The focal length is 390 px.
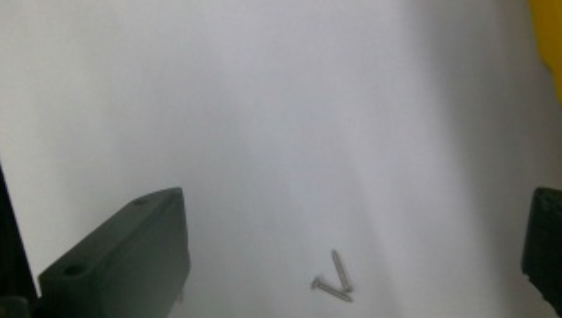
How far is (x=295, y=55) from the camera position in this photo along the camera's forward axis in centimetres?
21.4

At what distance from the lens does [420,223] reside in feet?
0.682

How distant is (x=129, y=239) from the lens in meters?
0.074

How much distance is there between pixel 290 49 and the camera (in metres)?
0.214

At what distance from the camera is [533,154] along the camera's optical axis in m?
0.203

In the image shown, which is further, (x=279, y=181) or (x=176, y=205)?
(x=279, y=181)

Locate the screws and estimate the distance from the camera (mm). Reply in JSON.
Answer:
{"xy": [333, 291], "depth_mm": 211}

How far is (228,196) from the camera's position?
21.6 centimetres

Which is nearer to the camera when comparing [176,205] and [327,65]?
[176,205]

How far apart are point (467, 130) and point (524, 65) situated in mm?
48

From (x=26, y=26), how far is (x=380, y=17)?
187mm

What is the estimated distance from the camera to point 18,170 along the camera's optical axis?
0.223 metres

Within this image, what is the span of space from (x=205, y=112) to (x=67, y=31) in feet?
0.272

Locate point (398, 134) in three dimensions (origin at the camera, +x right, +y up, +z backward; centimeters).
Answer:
(6.4, 1.3, -20.9)

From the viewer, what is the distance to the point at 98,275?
0.211ft

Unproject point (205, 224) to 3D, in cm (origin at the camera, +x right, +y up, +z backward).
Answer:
(-4.1, -3.6, -21.7)

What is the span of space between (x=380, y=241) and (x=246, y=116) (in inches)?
3.91
